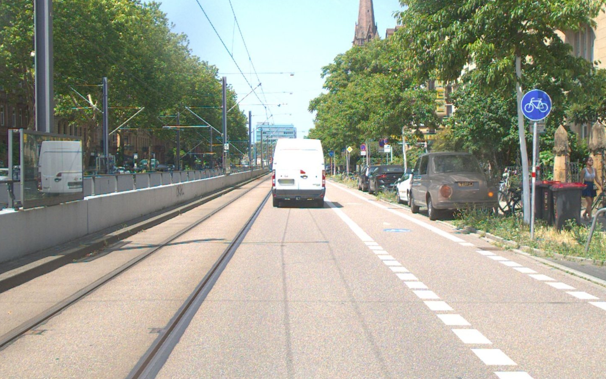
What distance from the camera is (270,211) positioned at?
24300 millimetres

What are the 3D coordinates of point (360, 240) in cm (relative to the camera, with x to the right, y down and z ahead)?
(126, 106, 1507)

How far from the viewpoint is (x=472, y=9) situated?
1442cm

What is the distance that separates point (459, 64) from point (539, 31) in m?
2.26

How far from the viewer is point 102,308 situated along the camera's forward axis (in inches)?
301

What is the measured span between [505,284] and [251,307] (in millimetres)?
3801

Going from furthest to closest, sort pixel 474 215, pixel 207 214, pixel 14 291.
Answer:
pixel 207 214, pixel 474 215, pixel 14 291

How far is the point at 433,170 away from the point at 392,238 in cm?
487

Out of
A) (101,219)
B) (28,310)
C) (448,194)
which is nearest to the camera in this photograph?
(28,310)

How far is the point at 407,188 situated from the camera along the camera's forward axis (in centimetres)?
2658

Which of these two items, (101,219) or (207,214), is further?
(207,214)

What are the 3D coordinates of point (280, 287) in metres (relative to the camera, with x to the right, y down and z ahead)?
(-0.29, 1.23, 9.03)

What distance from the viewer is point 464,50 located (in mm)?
15199

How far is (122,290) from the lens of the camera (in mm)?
8753

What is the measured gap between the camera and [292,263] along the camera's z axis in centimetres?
1141

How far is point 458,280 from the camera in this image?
32.1ft

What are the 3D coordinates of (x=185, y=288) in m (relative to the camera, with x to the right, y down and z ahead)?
(-1.53, 1.22, 8.93)

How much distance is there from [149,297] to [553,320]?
15.0ft

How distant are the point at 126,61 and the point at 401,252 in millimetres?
48070

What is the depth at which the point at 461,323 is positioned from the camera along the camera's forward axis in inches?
278

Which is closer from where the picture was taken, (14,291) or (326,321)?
(326,321)

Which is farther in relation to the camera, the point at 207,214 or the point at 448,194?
the point at 207,214

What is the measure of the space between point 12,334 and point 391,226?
12653 mm
